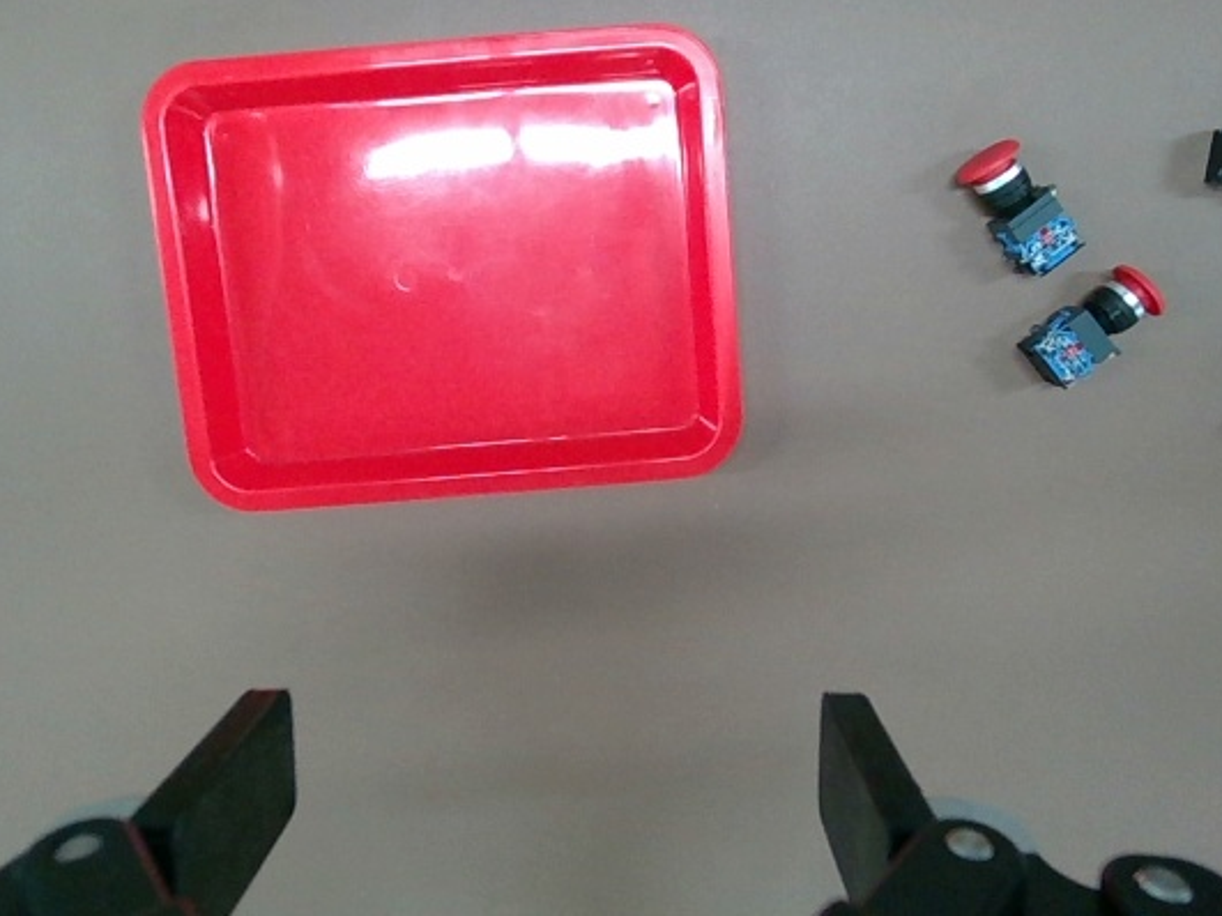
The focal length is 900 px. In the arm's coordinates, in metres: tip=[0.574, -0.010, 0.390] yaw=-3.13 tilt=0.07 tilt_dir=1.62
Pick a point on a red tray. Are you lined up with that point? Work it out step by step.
Red tray: at (447, 254)
Where the gripper would land: (597, 373)
Error right in the image ≈ -0.089 m
Error up in the image ≈ 0.076 m
Image right, in the arm's axes = (cos(yaw), sin(yaw)) = (cos(-3.13), sin(-3.13)) = (-1.000, -0.012)
Image up, in the arm's axes = (-sin(yaw), cos(yaw)) = (0.012, -1.000)
Move = error right * image right + error up * image up = -0.089 * (-1.000, -0.012) + 0.076 * (0.012, -1.000) = (0.090, -0.075) m
Goal = tip + move = (0.574, -0.010) + (0.090, -0.075) = (0.664, -0.085) m
Distance to move = sqrt(0.090^2 + (-0.075)^2) = 0.117 m
Lined up (within 0.02 m)? 0.117 >= 0.02, so no
